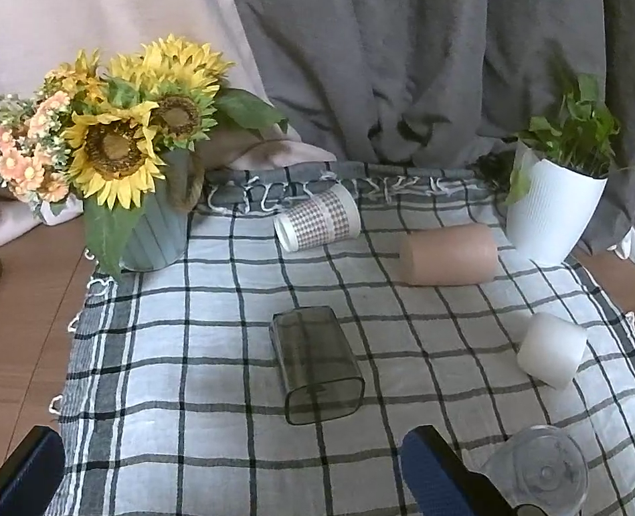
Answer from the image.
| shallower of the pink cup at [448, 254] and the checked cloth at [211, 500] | checked cloth |
